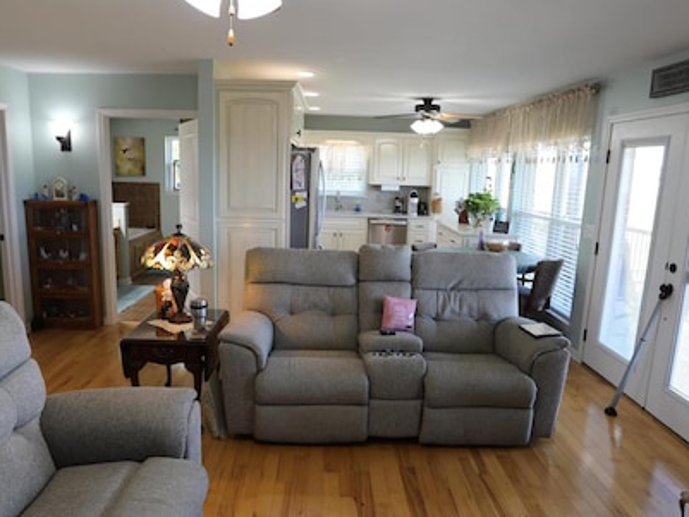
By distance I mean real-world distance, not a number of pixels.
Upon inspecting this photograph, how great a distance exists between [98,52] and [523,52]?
3.03m

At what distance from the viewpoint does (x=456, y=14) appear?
2.77 meters

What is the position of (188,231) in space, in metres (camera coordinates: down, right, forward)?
(-0.27, -1.55, 5.07)

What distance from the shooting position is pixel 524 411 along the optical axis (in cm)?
300

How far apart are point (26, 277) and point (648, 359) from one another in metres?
5.28

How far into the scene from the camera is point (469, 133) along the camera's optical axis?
7929 mm

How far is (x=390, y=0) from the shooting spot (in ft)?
8.37

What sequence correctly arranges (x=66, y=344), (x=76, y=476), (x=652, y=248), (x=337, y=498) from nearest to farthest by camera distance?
1. (x=76, y=476)
2. (x=337, y=498)
3. (x=652, y=248)
4. (x=66, y=344)

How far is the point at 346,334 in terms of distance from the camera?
3.40 meters

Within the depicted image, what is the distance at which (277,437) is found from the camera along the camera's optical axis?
2938 millimetres

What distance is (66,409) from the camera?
196 centimetres

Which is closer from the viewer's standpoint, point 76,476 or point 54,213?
point 76,476

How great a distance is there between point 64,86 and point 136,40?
187 cm

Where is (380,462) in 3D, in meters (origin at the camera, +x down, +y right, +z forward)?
(1.14, 0.20, 2.85)

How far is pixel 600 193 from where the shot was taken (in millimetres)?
4324

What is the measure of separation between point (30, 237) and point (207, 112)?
2.16 meters

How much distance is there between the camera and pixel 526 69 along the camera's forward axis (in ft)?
13.6

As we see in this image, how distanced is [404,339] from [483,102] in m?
3.84

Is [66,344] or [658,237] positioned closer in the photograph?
[658,237]

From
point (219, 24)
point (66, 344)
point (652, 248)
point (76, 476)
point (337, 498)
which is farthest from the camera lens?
point (66, 344)

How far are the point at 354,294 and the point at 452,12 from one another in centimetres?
176

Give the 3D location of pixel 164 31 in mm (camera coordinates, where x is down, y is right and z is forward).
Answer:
(-1399, -1121, 3234)

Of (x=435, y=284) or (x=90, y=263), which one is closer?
(x=435, y=284)
